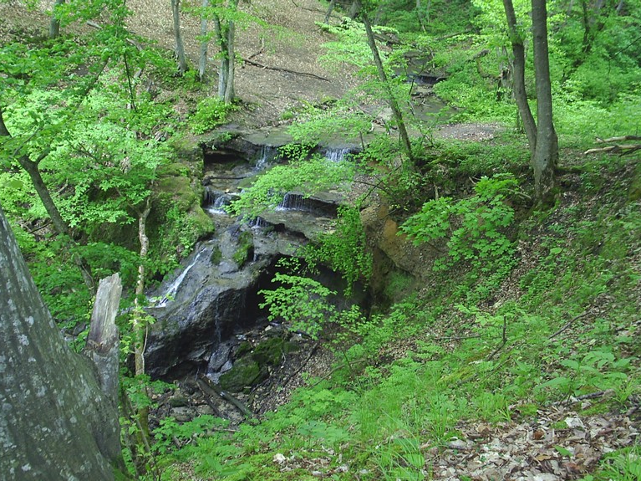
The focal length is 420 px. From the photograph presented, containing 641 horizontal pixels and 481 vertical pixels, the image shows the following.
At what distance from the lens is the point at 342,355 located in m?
6.79

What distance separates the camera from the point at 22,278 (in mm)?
1759

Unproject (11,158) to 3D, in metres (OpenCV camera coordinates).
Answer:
(-3.22, -0.85, 4.34)

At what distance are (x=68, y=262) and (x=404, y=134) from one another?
19.4ft

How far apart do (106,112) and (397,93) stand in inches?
238

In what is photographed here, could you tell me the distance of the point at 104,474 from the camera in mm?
2051

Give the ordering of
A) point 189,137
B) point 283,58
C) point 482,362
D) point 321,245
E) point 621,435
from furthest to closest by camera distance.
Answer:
point 283,58
point 189,137
point 321,245
point 482,362
point 621,435

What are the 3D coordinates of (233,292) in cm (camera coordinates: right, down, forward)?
(-187, 111, 898)

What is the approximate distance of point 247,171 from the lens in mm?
13307

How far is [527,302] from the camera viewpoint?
5.00 m

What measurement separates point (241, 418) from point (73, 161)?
6354 mm

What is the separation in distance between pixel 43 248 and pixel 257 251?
4.45 m

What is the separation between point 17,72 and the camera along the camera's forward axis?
4.54 metres

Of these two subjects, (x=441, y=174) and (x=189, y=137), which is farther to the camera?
(x=189, y=137)

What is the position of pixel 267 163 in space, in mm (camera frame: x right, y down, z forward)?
(-1701, -2444, 13323)

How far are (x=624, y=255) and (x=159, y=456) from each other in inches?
216

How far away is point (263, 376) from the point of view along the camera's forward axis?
26.4 feet

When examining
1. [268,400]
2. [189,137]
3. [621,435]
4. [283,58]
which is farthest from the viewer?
[283,58]

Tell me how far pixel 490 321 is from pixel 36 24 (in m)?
19.7

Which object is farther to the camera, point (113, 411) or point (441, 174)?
point (441, 174)

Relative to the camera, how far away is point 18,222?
10.7 m

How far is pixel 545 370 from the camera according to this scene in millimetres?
3261

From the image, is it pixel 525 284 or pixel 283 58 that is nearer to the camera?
pixel 525 284
